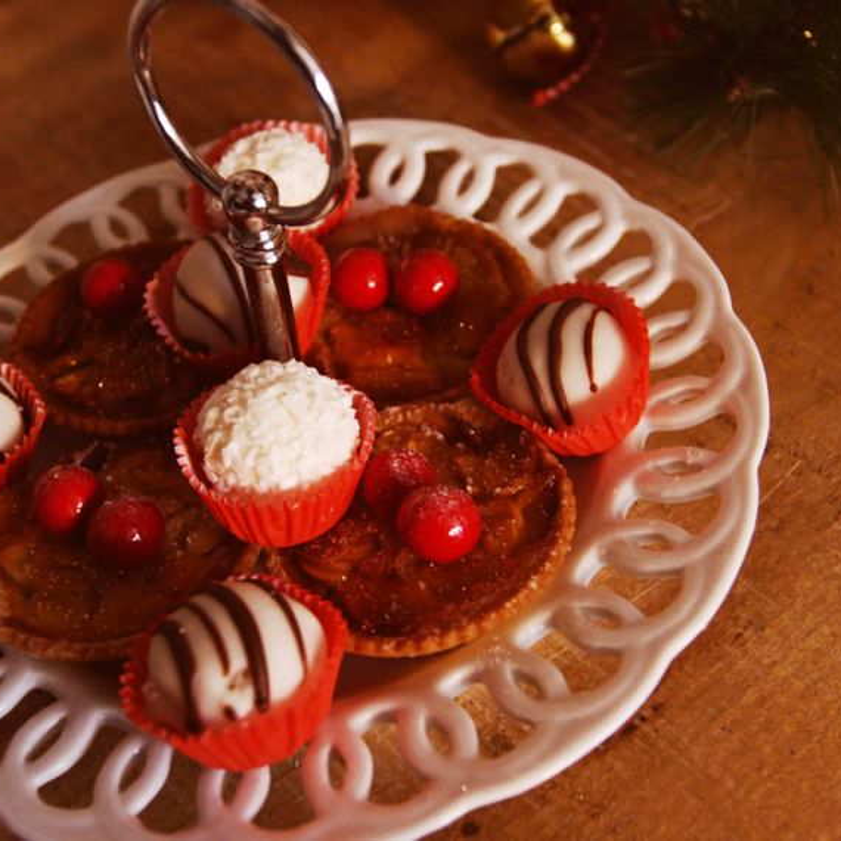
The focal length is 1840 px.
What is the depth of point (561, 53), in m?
0.527
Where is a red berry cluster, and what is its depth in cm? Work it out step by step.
Position in the image: (104, 518)
Endpoints: (33, 483), (160, 548)
Size in the image = √((160 - 33)² + (548 - 483)²) = 143 px
True size ≈ 3.2 cm
Distance from the camera = focal length × true size / size in the image = 1840 × 3.2 / 143 = 41.2 cm
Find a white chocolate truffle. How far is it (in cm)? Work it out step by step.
Position in the image: (229, 655)
Endpoints: (145, 698), (315, 614)
Size in the image = √((315 - 145)² + (698 - 614)²) = 190 px
True size ≈ 3.8 cm
Distance from the camera = focal length × true size / size in the image = 1840 × 3.8 / 190 = 36.8 cm
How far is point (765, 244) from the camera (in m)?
0.494
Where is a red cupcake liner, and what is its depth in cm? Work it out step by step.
Position in the image: (251, 728)
Endpoints: (155, 736), (341, 664)
Size in the image = √((341 - 155)² + (736 - 664)²) = 199 px
True size ≈ 4.0 cm
Distance from the camera = focal length × true size / size in the image = 1840 × 4.0 / 199 = 37.0 cm
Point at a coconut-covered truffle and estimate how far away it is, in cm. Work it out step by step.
Position in the image: (276, 428)
Endpoints: (199, 444), (354, 412)
Size in the image = √((354 - 199)² + (444 - 412)²) = 158 px
True size ≈ 3.4 cm
Distance from the camera = focal length × true size / size in the image = 1840 × 3.4 / 158 = 39.6 cm
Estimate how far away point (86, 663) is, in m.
0.406
